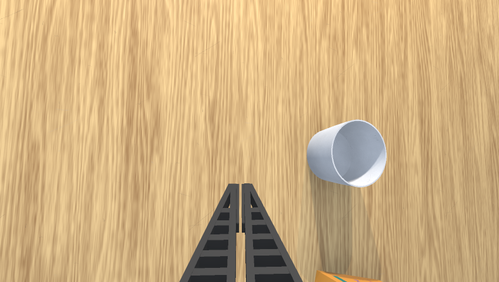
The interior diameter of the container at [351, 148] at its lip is 69 millimetres.
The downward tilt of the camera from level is 69°.
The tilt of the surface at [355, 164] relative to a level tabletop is 84°.
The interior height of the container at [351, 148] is 51 millimetres.
